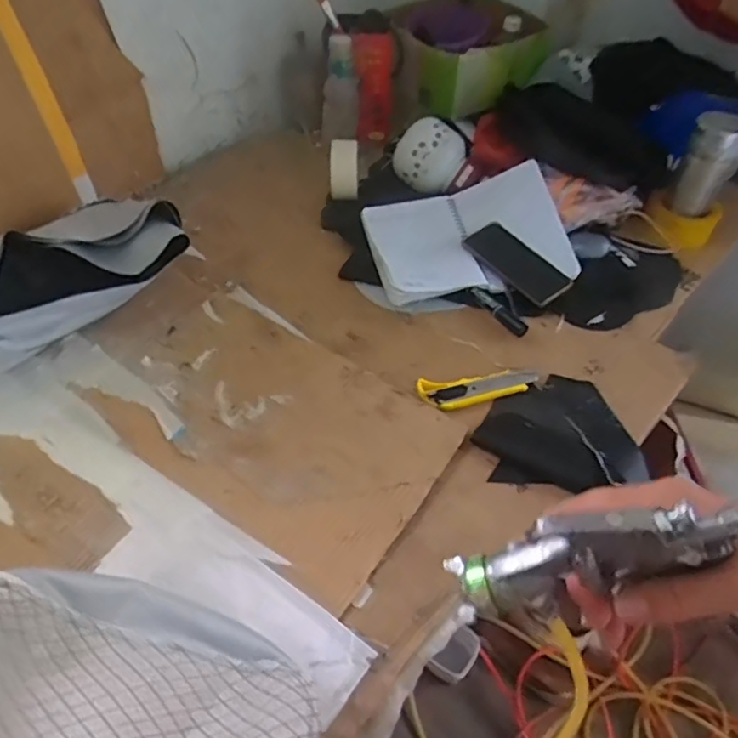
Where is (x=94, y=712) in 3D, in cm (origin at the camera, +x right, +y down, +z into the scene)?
(-21.0, 26.3, 47.1)

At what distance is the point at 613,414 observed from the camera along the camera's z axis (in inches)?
29.26

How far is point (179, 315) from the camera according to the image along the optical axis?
2.771 ft

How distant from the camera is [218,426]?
737 mm

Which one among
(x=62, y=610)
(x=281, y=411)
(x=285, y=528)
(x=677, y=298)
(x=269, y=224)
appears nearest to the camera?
(x=62, y=610)

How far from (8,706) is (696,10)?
4.149 feet

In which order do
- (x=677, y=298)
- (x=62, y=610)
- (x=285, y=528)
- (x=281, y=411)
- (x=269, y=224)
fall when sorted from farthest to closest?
(x=269, y=224), (x=677, y=298), (x=281, y=411), (x=285, y=528), (x=62, y=610)

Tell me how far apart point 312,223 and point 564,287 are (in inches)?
15.53

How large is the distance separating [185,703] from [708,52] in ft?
3.83

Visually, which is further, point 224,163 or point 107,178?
point 224,163

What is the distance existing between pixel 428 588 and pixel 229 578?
203mm

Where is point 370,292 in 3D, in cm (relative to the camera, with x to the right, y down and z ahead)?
(0.2, -10.8, 87.4)

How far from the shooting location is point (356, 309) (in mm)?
856

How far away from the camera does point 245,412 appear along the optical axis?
74.4 centimetres

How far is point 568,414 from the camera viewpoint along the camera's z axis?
741 millimetres

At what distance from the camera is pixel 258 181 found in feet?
3.42

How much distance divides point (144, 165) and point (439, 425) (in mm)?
664

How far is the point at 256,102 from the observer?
1135 millimetres

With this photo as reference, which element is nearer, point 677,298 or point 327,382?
point 327,382

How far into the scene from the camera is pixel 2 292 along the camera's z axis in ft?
2.85

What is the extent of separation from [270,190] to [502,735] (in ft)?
3.56

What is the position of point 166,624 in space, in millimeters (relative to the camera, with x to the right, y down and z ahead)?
(-177, 223, 537)

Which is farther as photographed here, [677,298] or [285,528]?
[677,298]
